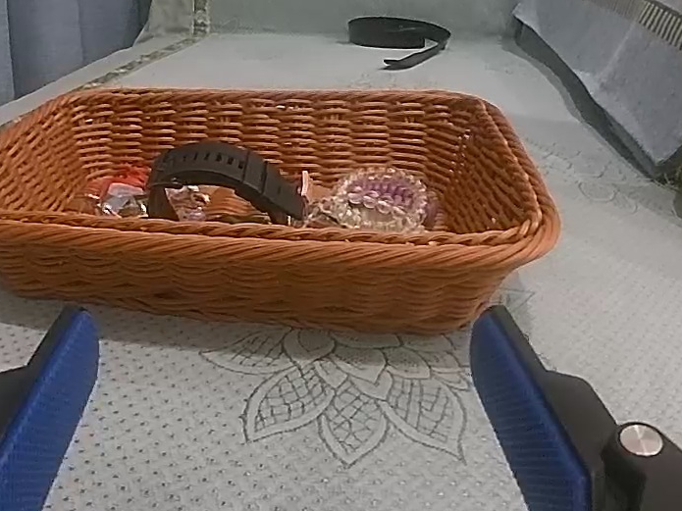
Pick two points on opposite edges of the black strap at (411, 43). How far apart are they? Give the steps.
Actual span ≈ 16.8 cm
Endpoints: (352, 43), (445, 43)
Apparent span = 445 - 352 = 93 px
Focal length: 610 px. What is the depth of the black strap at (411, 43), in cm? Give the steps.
Distance from the camera = focal length · actual span / apparent span = 610 · 16.8 / 93 = 110.2 cm
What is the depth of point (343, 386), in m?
0.228
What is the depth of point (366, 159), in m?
0.379
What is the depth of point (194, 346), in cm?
25.2
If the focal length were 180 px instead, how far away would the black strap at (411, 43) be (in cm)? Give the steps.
Distance from the camera = focal length · actual span / apparent span = 180 · 16.8 / 93 = 32.5 cm
